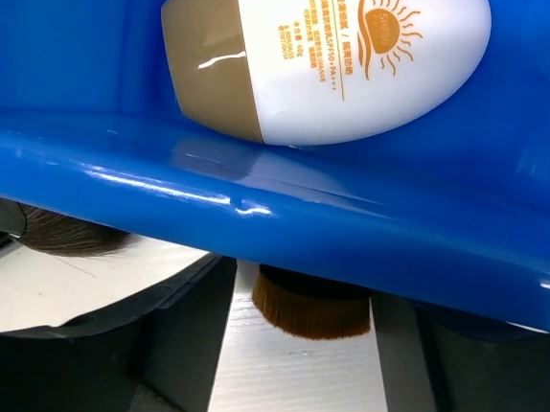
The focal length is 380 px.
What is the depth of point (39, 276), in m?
0.161
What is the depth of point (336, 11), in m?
0.105
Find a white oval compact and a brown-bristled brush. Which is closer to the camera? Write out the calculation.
White oval compact: at (326, 58), depth: about 10.9 cm
Brown-bristled brush: at (311, 311), depth: about 13.1 cm
Comparison: 10.9 < 13.1
Closer to the camera: white oval compact
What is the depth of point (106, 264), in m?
0.158
